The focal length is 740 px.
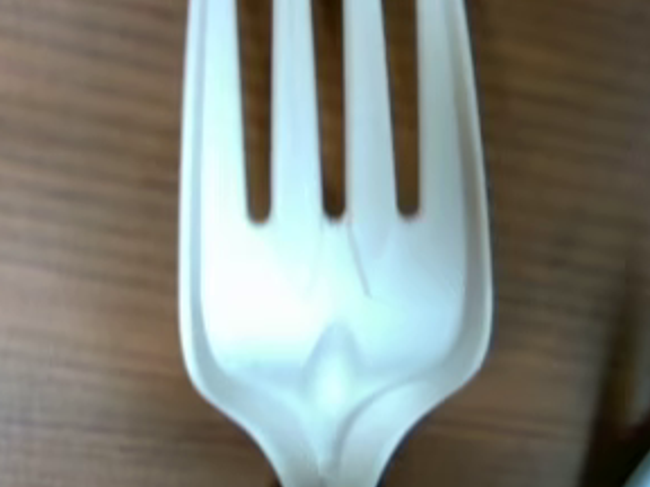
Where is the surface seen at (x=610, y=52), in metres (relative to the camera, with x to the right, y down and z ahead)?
(0.029, -0.019, 0.073)

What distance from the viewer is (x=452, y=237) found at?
79 millimetres

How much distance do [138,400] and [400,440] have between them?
0.106 ft

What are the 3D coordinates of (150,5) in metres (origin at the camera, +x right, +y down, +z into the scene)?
(-0.016, -0.022, 0.070)

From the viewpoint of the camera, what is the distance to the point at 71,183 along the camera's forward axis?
7.6 cm

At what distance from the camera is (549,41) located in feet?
0.239

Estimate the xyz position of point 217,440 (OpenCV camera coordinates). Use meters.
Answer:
(-0.013, 0.024, 0.089)

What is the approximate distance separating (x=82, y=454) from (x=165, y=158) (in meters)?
0.039

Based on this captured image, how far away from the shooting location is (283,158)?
76 mm

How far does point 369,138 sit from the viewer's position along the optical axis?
0.075m

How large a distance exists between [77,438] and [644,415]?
0.231 ft

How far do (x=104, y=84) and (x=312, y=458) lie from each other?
4.8 centimetres

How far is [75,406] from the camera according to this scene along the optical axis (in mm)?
87

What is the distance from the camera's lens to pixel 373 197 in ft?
0.254

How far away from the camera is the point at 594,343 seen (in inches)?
3.40

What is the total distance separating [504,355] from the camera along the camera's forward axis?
0.284 feet

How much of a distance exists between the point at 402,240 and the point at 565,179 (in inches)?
0.73
